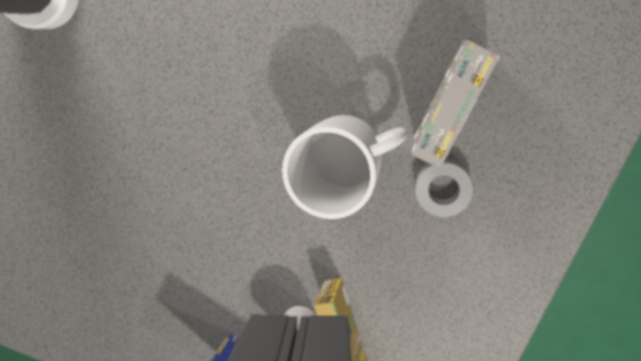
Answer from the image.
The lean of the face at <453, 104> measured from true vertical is 90 degrees.
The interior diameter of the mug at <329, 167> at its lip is 7.6 cm.
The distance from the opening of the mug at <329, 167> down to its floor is 8.1 cm.
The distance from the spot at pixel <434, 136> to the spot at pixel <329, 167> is 14.4 cm.
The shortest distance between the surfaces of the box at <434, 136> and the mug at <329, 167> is 0.9 cm.
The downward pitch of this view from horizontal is 70 degrees.
